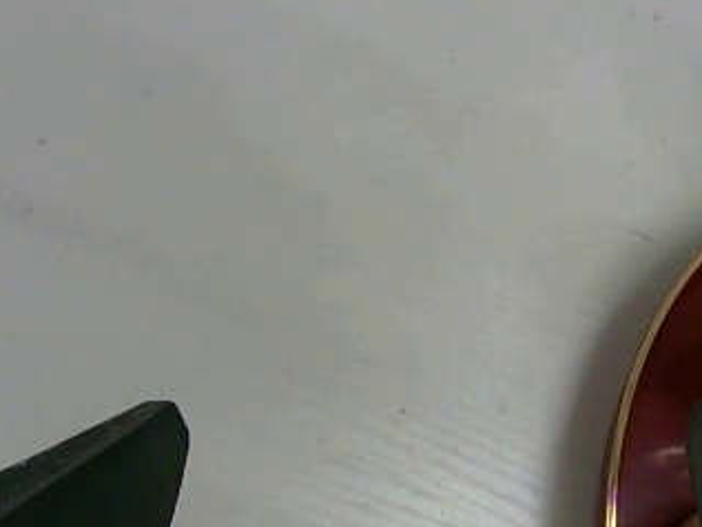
At what distance from the camera does the spot at (587, 187) appear?
(a) 32 centimeters
(b) 16 centimeters
a
i need the depth for the spot at (523, 368)
(a) 17 centimeters
(b) 29 centimeters
b
In this image, which is closer: the spot at (171, 102) or the spot at (672, 14)?
(a) the spot at (171, 102)
(b) the spot at (672, 14)
a
Verify: the spot at (570, 58) has smaller depth from the camera than the spot at (184, 238).
(a) No
(b) Yes
a
What's the depth to the spot at (413, 85)?
(a) 12 centimeters
(b) 7 centimeters
(c) 32 centimeters
(d) 19 centimeters
c
